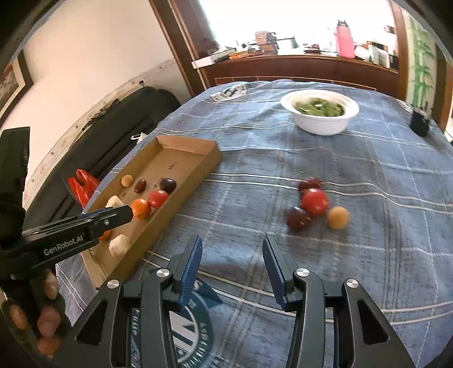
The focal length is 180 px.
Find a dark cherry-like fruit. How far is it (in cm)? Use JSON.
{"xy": [297, 219], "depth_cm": 17.9}
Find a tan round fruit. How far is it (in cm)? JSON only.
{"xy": [337, 215], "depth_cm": 16.2}
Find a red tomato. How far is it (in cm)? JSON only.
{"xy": [313, 201], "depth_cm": 17.9}
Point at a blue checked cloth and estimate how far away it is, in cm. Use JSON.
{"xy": [362, 178], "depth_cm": 19.4}
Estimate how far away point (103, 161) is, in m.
0.932
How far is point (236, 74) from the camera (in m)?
0.829
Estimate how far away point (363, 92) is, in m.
0.329
